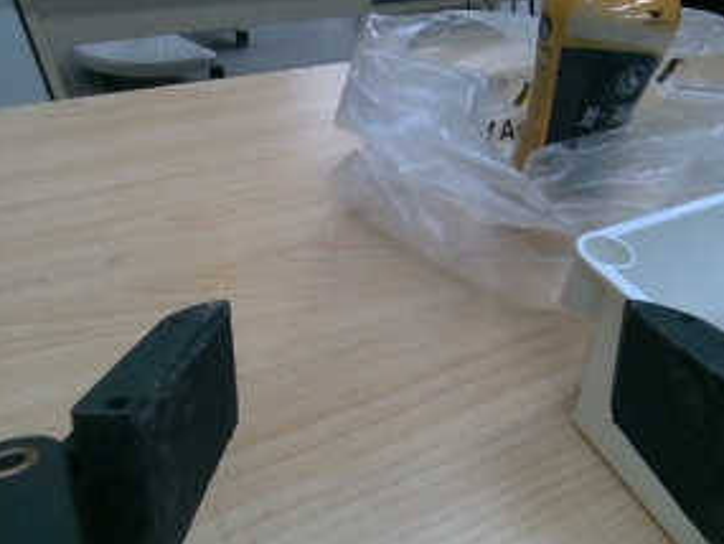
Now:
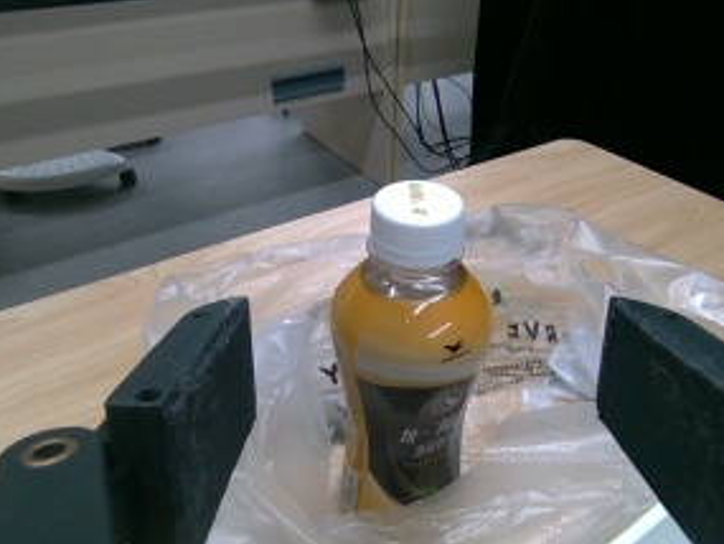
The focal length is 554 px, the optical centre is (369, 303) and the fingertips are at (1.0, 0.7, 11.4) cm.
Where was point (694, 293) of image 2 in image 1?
out of view
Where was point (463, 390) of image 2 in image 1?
[647, 71]
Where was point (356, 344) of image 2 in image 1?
[570, 11]
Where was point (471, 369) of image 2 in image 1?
[661, 46]
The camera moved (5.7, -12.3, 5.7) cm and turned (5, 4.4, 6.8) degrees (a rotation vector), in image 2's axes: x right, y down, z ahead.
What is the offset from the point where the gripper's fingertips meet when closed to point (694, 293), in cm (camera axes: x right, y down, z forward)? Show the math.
In image 1: out of view, so can't triangulate
Depth by eye ~ 29.5 cm
Right of the camera ~ 17.5 cm
Down from the camera ~ -0.5 cm
From the fingertips = (right, down, depth) - fingertips = (17.5, -0.5, 29.5) - (1.0, 0.7, 11.4) = (16.5, -1.2, 18.1) cm
Is that point where the fingertips would close? no
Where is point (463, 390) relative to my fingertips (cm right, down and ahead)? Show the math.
In image 1: (647, 71)
Lens distortion: small
Without the rotation = (647, 71) rotated by (-5, -4.4, -6.8) degrees = (563, 106)
Disparity in y = 106 - 390 = -284 px
Pixels from centre = 106 - 303 = -197 px
Depth = (focal length * move down - pixels from centre * move ahead) / disparity = (554 * (-12.3) - (-197) * 5.7) / (-284) = (-6814.2 - (-1122.9)) / (-284) = -5691.3 / (-284) = 20.0 cm
Right of the camera = (x - centre x) * depth / focal length = (463 - 369) * 20.0 / 554 = 3.4 cm
Down from the camera = (y - centre y) * depth / focal length = (390 - 303) * 20.0 / 554 = 3.1 cm
From the fingertips = (right, down, depth) - fingertips = (3.4, 3.1, 20.0) - (1.0, 0.7, 11.4) = (2.4, 2.4, 8.6) cm
Is that point where the fingertips would close? no
